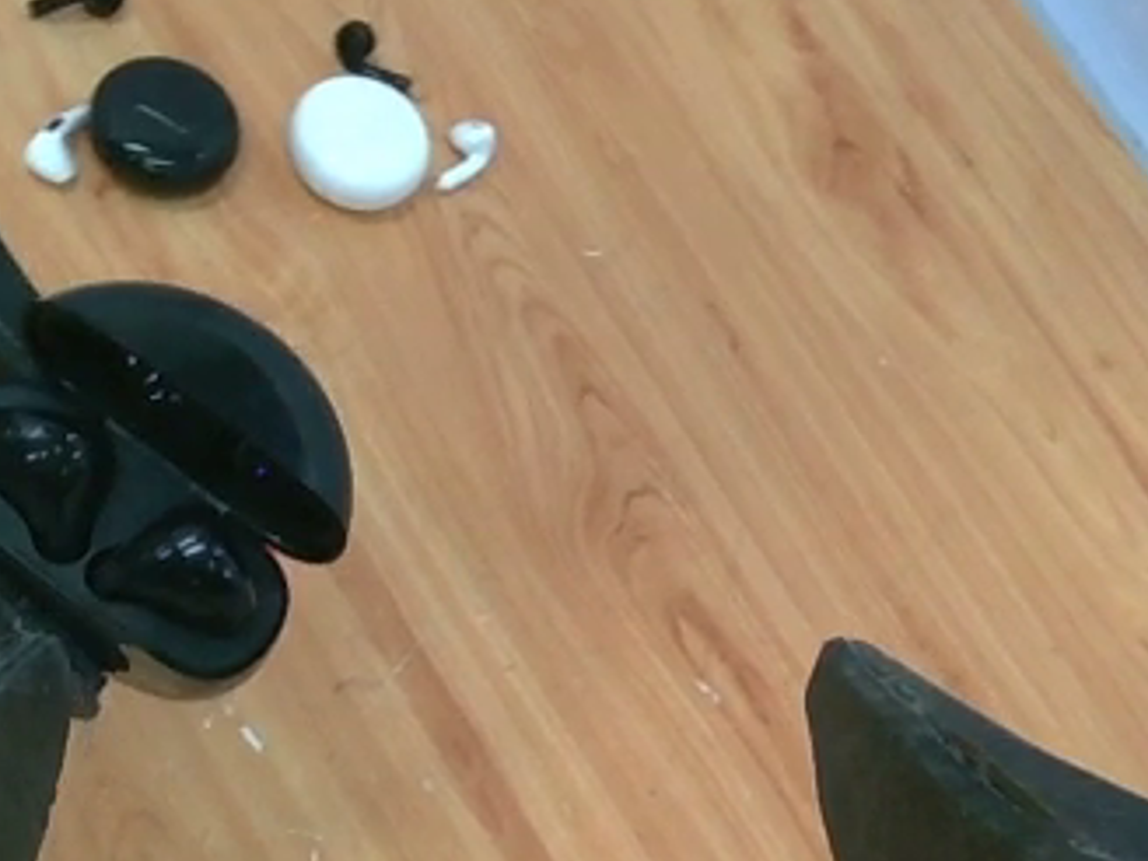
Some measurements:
Q1. Width across the small black earbud at (40,460), please.
A1. 1.3cm

Q2. Compute the norm of the vector from the white earbud at (50,155) to the small black earbud at (40,460).
A2. 30.4cm

Q3. the depth at the small black earbud at (40,460)?
A3. 15.9cm

